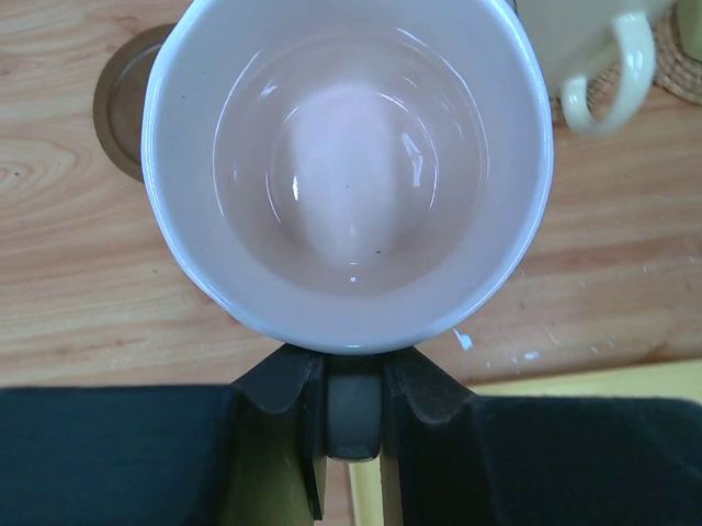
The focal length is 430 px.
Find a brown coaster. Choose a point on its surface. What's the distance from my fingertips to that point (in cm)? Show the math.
Where the fingertips would meet: at (355, 320), depth: about 14.9 cm
Brown coaster: at (121, 90), depth: about 27.7 cm
Ahead = object depth - fingertip depth = 27.7 - 14.9 = 12.8 cm
Right of the fingertips: about -15.4 cm
Down from the fingertips: about -13.4 cm
Total distance = sqrt(ahead^2 + right^2 + down^2) = sqrt(12.8^2 + (-15.4)^2 + (-13.4)^2) = 24.1 cm
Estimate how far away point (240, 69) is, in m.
0.102
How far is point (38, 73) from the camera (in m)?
0.290
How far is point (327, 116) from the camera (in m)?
0.128
